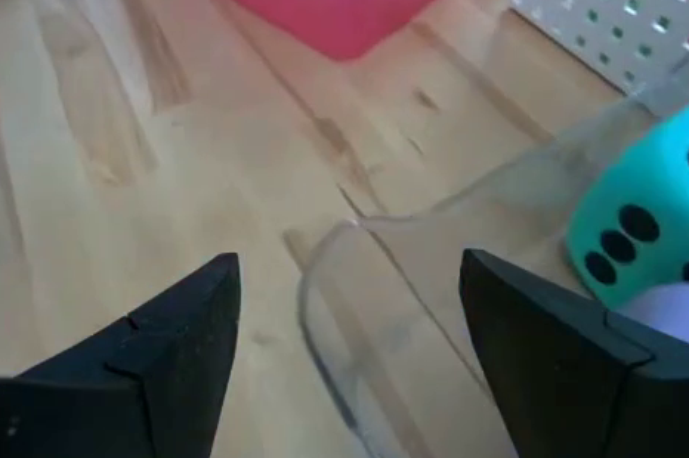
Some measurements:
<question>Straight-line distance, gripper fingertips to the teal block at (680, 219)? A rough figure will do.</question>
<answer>Around 137 mm, I'd say.</answer>
